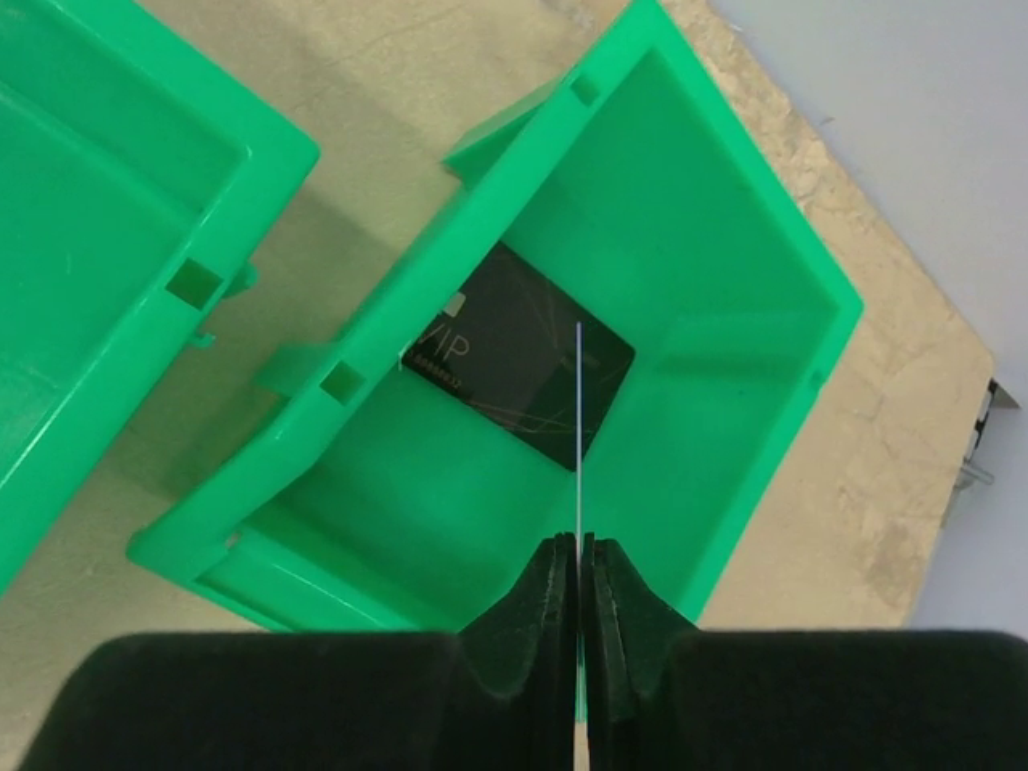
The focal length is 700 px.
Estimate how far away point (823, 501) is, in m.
0.351
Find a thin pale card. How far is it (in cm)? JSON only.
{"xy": [579, 418], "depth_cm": 25.9}
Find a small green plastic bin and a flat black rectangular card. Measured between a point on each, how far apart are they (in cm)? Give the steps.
Small green plastic bin: at (733, 273), depth ~ 24.0 cm
Flat black rectangular card: at (516, 357), depth ~ 24.3 cm
Difference across the image ~ 8.0 cm
Depth difference = 24.3 - 24.0 = 0.3 cm
Straight-line distance = sqrt(difference across the image**2 + depth difference**2) = sqrt(8.0**2 + 0.3**2) = 8.0 cm
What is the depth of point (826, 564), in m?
0.355
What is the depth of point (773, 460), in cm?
21.1
